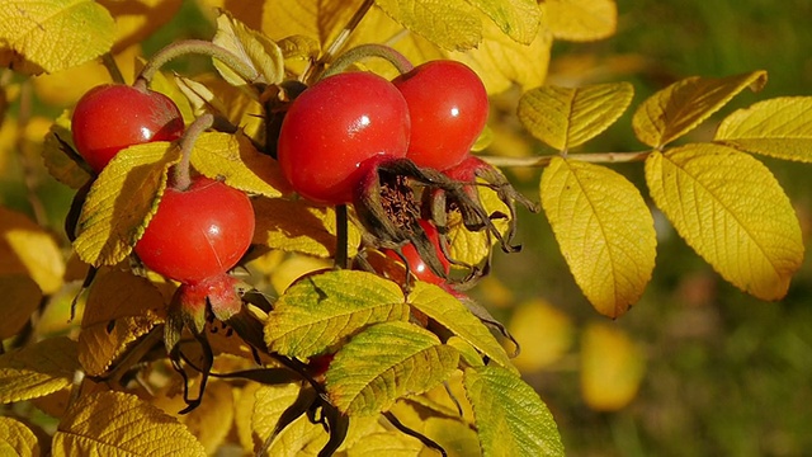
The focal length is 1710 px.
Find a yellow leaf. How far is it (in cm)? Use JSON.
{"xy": [600, 231], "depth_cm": 34.2}
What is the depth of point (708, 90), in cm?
36.2
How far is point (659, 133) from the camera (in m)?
0.365
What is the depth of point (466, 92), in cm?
29.9
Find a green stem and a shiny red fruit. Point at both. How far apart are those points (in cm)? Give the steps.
Green stem: at (197, 50), depth ≈ 29.6 cm
Shiny red fruit: at (340, 133), depth ≈ 28.4 cm
Difference in the image plane ≈ 3.0 cm
Depth difference = 29.6 - 28.4 = 1.2 cm
Distance = √(difference in the image plane² + depth difference²) = √(3.0² + 1.2²) = 3.2 cm
